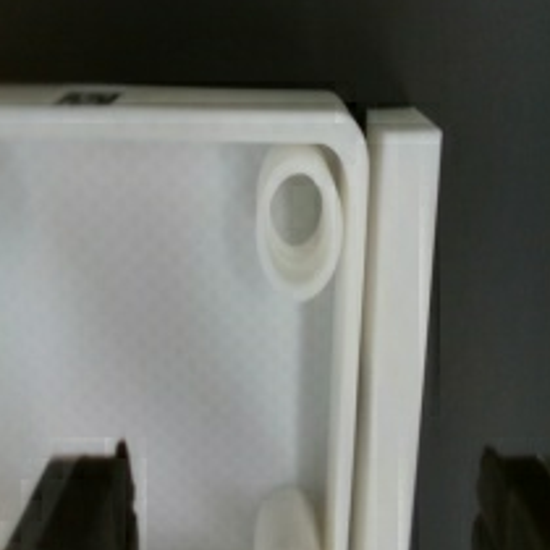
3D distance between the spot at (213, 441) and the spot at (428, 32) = 14 cm
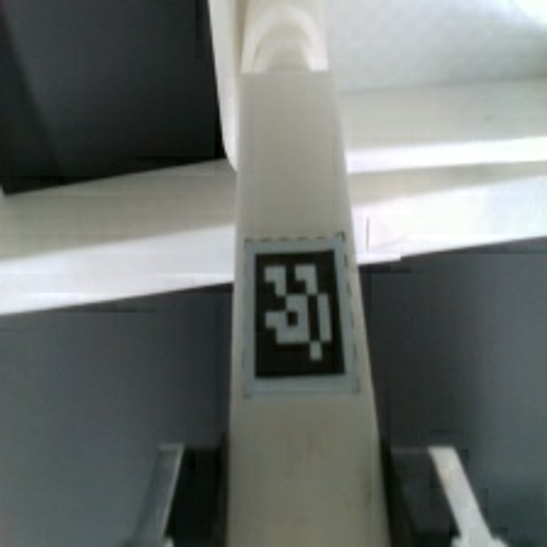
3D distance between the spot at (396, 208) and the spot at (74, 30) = 15 cm
